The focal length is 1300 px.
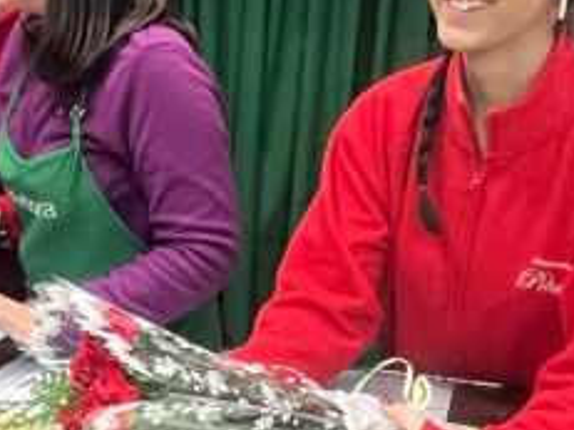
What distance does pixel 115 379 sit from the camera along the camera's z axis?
1.29m

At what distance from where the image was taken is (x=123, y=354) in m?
1.30

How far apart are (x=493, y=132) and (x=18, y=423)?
67 cm

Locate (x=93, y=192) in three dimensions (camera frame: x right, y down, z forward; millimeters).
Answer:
(-274, -32, 1830)

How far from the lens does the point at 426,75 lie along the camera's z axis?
170cm

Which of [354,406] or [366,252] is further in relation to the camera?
[366,252]

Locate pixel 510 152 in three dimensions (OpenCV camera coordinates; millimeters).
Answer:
(259, -73, 1610)

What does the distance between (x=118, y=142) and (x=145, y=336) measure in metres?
0.54

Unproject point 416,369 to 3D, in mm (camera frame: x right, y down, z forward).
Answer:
(166, 204, 1760)

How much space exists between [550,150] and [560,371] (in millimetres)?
280

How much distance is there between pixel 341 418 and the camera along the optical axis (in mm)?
1331

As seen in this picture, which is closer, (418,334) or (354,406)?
(354,406)

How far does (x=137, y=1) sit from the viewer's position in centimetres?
185

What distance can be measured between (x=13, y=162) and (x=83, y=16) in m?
0.25

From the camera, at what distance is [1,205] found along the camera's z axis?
2.11 m

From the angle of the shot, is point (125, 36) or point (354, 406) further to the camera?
point (125, 36)

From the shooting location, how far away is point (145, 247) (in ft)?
6.14

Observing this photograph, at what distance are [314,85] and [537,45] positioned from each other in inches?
68.9

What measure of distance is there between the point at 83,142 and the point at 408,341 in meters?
0.53

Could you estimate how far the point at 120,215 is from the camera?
6.07 feet

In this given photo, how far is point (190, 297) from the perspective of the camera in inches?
68.7
